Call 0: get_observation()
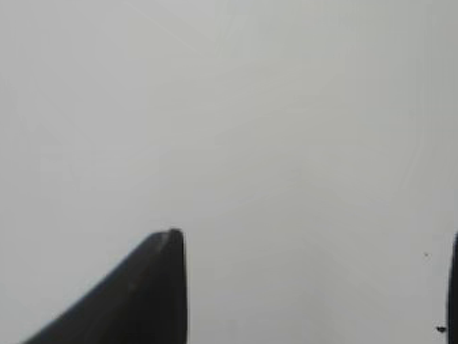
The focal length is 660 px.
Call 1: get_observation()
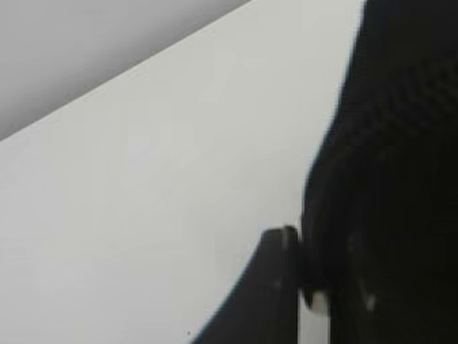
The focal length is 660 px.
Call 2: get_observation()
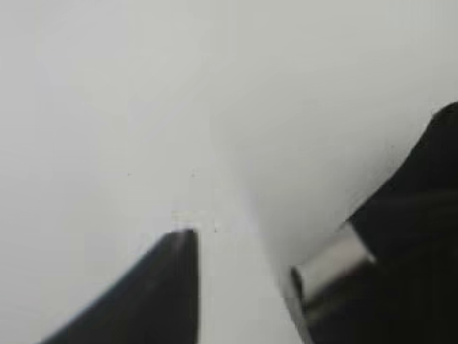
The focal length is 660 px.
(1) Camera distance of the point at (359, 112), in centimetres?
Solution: 40.3
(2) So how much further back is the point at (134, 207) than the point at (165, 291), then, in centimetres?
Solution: 25.4
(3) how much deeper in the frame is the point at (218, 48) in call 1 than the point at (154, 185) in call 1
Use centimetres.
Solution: 7.1
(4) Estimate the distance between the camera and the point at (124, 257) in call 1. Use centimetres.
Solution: 33.6
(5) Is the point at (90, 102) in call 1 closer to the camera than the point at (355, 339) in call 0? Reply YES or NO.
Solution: NO.
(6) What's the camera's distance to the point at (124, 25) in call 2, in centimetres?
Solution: 41.1
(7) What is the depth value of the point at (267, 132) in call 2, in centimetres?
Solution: 38.7
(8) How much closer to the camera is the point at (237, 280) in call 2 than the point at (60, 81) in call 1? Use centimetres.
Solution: 8.3
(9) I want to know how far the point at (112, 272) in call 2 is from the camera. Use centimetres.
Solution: 33.6
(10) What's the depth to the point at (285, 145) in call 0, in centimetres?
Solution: 41.2
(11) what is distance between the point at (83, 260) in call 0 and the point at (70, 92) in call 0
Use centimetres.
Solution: 12.7
